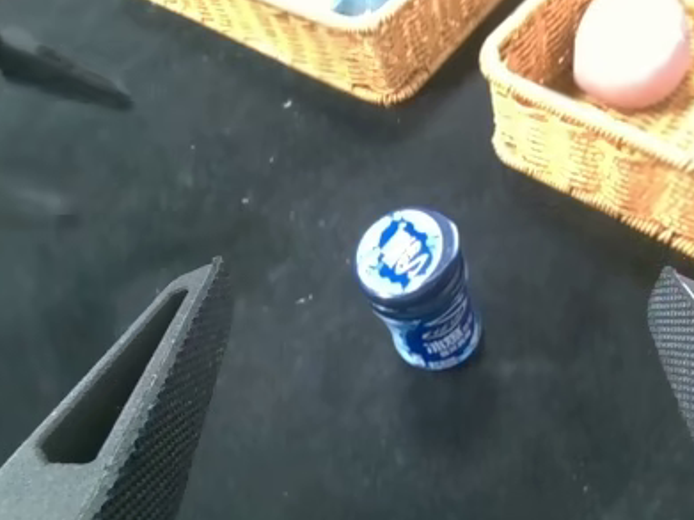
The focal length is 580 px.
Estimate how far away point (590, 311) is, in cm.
30.3
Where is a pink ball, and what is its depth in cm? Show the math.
Location: (632, 38)
Edges: (575, 48), (689, 48)
Apparent span = 689 − 575 = 114 px
Real span ≈ 6.0 cm
Depth = focal length × real span ÷ apparent span = 580 × 6.0 ÷ 114 = 30.5 cm
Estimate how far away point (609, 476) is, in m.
0.264
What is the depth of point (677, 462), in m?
0.260
